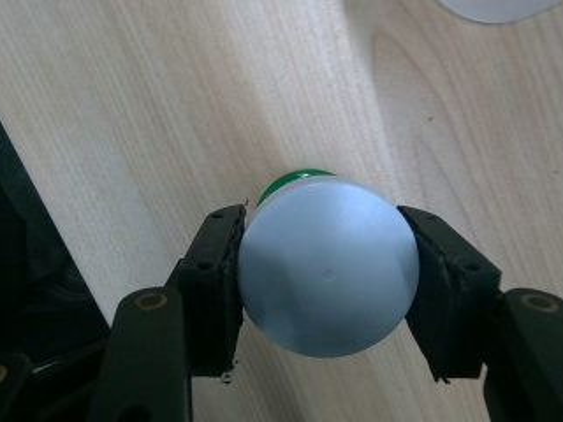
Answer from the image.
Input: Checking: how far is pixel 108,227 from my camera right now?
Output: about 141 millimetres
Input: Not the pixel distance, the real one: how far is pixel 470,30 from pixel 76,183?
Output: about 148 millimetres
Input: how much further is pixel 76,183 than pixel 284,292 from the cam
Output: about 64 millimetres
